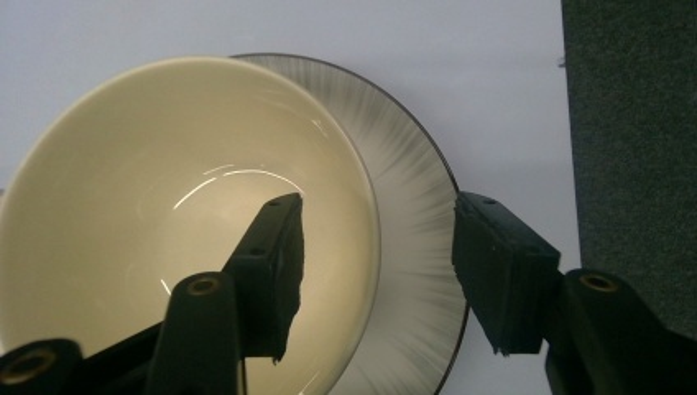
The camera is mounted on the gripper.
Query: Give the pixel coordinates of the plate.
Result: [411, 204]
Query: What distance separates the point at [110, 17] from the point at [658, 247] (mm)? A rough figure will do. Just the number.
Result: 1027
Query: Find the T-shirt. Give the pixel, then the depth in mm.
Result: No T-shirt visible.
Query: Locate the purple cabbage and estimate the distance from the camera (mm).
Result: Not in view.
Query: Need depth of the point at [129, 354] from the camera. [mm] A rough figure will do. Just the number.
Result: 62
